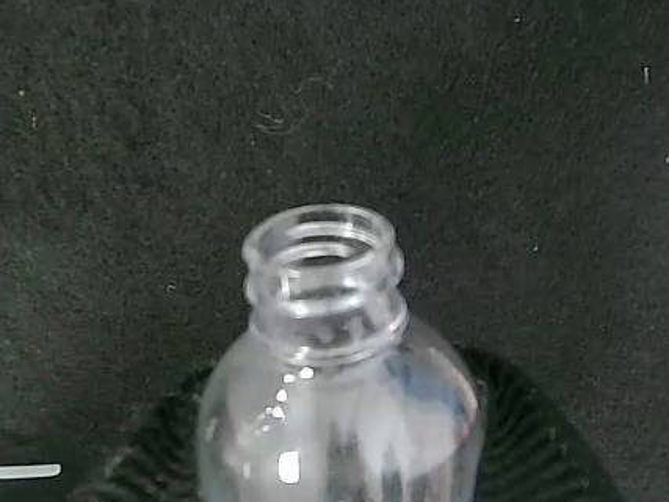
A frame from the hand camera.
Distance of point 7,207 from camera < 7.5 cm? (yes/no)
no
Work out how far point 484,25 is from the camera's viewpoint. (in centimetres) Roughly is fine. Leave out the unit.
15
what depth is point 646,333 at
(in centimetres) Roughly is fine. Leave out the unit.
18
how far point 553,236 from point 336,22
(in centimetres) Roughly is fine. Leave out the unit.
7
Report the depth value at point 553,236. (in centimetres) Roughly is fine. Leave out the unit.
17
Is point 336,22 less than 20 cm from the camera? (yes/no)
yes
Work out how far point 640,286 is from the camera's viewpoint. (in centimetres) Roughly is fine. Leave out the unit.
17
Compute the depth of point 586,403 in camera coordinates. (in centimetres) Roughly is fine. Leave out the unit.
19
